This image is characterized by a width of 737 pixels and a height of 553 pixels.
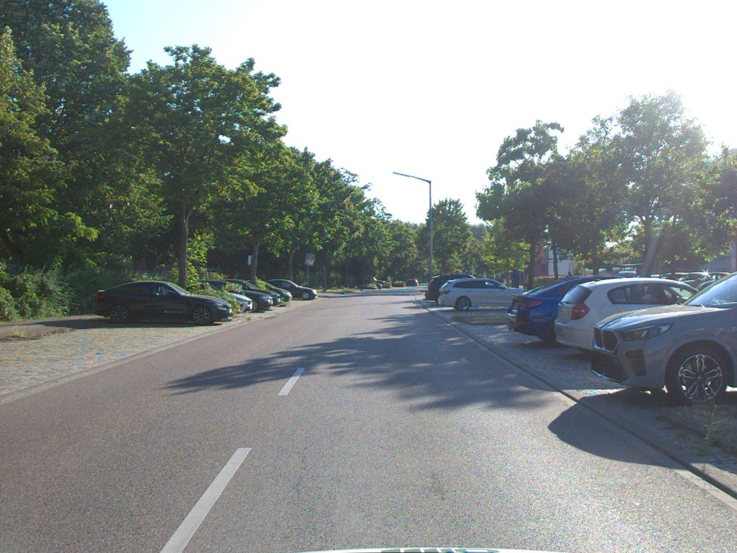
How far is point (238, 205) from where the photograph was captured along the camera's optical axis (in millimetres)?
46228

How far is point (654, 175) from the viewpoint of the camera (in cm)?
3028

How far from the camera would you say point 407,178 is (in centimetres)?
5372

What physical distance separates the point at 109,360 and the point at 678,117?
22.1 metres

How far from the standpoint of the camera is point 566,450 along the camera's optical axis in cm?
670

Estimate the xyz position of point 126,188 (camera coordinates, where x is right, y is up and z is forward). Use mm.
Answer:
(-10955, 3809, 34270)

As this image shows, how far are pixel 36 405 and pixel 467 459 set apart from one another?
620 centimetres

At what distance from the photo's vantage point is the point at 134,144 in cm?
2833

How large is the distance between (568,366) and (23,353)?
11682mm

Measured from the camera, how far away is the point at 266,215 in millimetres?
42481

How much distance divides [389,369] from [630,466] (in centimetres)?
670

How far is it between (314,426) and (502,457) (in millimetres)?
2133

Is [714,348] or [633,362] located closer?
[714,348]

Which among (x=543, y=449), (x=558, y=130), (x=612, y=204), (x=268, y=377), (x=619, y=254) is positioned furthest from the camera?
(x=619, y=254)

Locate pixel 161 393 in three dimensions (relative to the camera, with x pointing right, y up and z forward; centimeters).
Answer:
(-286, -154, 1044)

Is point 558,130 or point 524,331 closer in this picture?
point 524,331

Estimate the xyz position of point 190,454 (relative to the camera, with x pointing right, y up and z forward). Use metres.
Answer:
(-1.56, -1.49, 6.62)

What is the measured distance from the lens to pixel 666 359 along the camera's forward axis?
8.47m

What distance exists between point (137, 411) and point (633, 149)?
23.6 metres

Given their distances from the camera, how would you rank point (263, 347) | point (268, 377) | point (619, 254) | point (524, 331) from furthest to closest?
point (619, 254)
point (263, 347)
point (524, 331)
point (268, 377)

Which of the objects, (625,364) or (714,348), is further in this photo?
(625,364)

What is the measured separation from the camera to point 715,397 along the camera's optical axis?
26.6ft

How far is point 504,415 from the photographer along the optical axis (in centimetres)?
838
